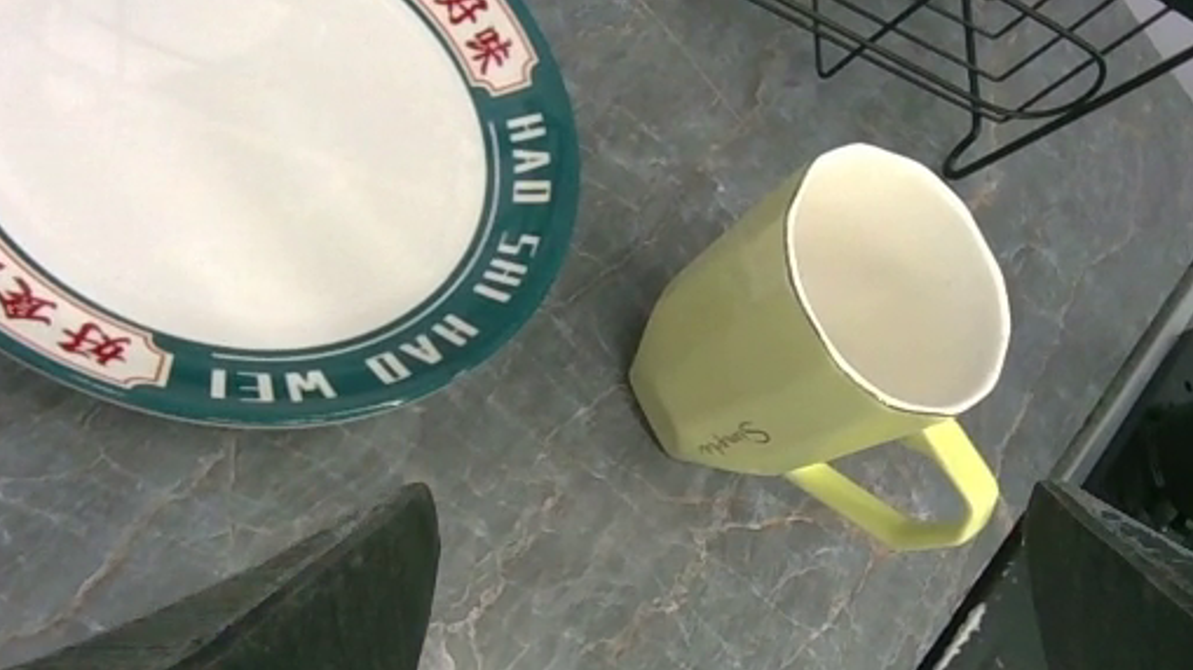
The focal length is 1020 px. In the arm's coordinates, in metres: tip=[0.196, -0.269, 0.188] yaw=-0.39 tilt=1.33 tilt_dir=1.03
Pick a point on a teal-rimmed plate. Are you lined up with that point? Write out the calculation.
Teal-rimmed plate: pixel (181, 113)
Spot straight below the gripper: (407, 661)
Gap right in the image ≈ -0.088 m
Gap up in the image ≈ 0.149 m
Image right, in the arm's axes = (cos(yaw), sin(yaw)) = (cos(-0.39), sin(-0.39)) = (0.925, -0.380)
Image up, in the arm's axes = (-sin(yaw), cos(yaw)) = (0.380, 0.925)
Move = gap right × image right + gap up × image up = -0.088 × (0.925, -0.380) + 0.149 × (0.380, 0.925) = (-0.025, 0.171) m
New position = tip + move = (0.196, -0.269) + (-0.025, 0.171) = (0.171, -0.098) m
Distance to move = √((-0.025)² + 0.171²) = 0.173 m
Lined up (within 0.02 m)? 0.173 ≥ 0.02, so no
